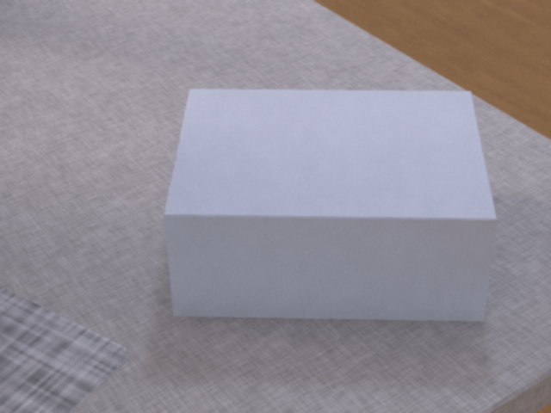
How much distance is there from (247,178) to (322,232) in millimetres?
57

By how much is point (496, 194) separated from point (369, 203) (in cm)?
16.5

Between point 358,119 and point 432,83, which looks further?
point 432,83

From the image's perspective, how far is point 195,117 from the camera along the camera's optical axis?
669mm

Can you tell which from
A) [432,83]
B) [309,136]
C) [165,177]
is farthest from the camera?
[432,83]

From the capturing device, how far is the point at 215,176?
0.618m

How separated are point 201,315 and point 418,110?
186 millimetres

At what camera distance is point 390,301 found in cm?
62.1

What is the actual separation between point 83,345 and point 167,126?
0.767 ft

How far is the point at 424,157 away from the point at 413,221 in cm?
5.9

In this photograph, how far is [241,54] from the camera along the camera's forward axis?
88.9cm

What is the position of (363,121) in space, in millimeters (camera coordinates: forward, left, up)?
(662, -54, 52)

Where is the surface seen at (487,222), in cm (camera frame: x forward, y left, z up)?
(58.3, -11.5, -0.9)

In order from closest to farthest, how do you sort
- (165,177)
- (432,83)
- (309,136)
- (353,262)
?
1. (353,262)
2. (309,136)
3. (165,177)
4. (432,83)

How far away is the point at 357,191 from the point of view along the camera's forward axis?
0.604 meters

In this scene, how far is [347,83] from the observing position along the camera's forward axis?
0.850m

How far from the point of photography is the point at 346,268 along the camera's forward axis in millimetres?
607

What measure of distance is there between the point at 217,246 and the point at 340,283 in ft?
0.243

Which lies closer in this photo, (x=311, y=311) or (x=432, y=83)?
(x=311, y=311)

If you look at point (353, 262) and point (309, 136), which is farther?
point (309, 136)

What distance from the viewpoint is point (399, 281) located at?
24.07 inches

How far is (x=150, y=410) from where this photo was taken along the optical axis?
577 millimetres

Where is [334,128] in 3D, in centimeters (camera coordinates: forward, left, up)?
(65.7, -3.6, 4.8)
